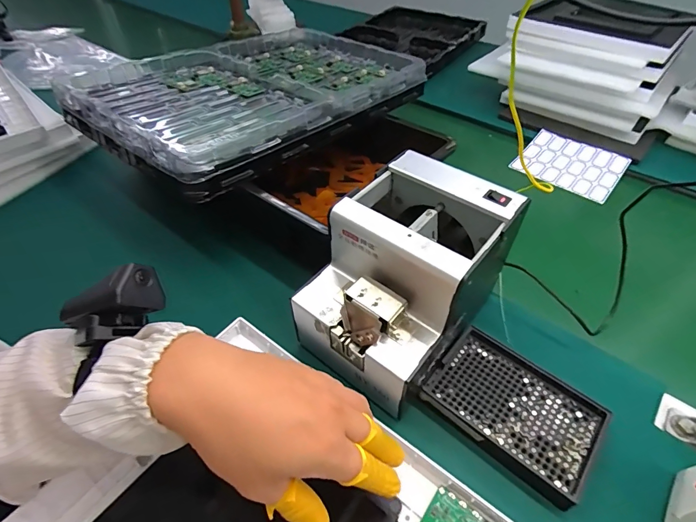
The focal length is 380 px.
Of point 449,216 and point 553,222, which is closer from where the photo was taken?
point 449,216

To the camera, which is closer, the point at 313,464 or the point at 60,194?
the point at 313,464

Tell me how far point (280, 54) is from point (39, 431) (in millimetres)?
798

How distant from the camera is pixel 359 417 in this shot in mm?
252

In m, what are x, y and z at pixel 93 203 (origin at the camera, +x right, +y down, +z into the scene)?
(-0.412, -0.093, 0.620)

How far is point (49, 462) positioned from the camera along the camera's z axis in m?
0.251

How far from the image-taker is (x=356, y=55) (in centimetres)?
79.1

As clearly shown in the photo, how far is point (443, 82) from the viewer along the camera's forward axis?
3.021ft

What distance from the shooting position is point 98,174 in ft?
2.156

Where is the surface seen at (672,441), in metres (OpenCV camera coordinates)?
(0.284, 0.158, 0.337)

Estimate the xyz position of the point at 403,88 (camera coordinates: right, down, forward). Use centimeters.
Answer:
(9.5, -29.4, 65.4)

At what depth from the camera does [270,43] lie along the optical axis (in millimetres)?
850

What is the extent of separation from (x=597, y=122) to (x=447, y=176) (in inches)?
21.62

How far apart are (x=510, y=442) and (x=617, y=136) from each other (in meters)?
0.640

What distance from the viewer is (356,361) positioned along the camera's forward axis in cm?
32.9

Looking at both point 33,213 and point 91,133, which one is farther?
point 33,213

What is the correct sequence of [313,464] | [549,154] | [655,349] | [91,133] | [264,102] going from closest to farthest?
[313,464]
[91,133]
[264,102]
[549,154]
[655,349]

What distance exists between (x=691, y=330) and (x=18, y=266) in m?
1.202

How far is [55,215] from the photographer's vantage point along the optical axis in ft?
2.026

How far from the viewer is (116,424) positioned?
209 mm

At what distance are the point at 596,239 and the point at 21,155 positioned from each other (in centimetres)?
98.8

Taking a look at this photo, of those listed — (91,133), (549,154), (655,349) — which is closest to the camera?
(91,133)

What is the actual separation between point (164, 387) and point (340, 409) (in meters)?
0.101
